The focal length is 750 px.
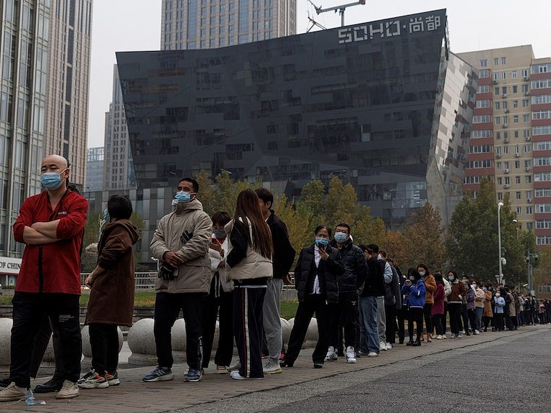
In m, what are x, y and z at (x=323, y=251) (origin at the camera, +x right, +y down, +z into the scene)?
(0.63, 0.58, 9.78)

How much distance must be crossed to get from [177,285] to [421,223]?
178 ft

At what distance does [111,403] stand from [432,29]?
252ft

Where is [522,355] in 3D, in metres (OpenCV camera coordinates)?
(4.26, 2.58, 12.88)

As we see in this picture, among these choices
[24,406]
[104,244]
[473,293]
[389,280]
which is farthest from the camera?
[473,293]

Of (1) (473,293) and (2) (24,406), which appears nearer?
(2) (24,406)

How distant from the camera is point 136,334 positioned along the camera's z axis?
10.5 meters

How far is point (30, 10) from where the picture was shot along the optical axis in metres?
62.4

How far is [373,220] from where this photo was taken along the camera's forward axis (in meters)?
66.5

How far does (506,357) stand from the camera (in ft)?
40.6

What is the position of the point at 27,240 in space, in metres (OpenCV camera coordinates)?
(-2.05, 0.29, 6.19)

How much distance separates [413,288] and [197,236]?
32.5ft

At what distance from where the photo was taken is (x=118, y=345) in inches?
291

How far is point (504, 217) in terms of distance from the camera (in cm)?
6541

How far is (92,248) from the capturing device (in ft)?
36.3

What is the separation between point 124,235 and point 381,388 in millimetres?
2899

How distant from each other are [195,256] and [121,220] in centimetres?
83

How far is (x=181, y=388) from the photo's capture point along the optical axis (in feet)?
23.5

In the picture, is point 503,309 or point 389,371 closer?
point 389,371

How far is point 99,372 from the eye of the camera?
7.21 meters

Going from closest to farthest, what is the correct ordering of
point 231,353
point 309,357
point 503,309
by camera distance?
point 231,353
point 309,357
point 503,309

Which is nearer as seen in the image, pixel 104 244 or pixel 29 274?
pixel 29 274

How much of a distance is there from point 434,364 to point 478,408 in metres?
4.43
